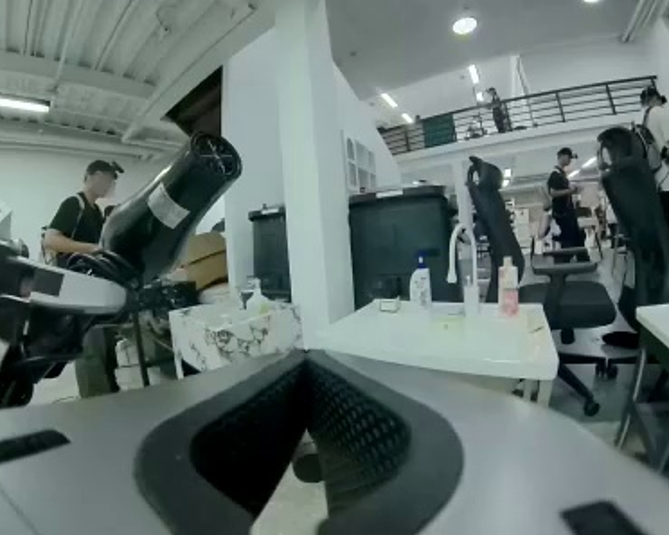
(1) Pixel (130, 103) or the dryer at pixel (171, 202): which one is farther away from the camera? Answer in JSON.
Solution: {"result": "pixel (130, 103)"}
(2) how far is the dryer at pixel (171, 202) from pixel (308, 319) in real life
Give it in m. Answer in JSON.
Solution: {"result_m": 1.19}
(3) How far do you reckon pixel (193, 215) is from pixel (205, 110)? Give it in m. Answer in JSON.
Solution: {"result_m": 3.34}
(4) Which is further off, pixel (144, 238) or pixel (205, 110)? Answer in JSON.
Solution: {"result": "pixel (205, 110)"}
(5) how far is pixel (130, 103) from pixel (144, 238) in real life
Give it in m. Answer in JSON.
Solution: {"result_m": 3.90}
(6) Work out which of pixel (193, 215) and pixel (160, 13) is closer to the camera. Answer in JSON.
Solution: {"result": "pixel (193, 215)"}
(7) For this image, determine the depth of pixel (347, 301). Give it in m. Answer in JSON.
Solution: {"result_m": 1.41}
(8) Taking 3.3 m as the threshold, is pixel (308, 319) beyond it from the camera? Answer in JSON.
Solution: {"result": false}
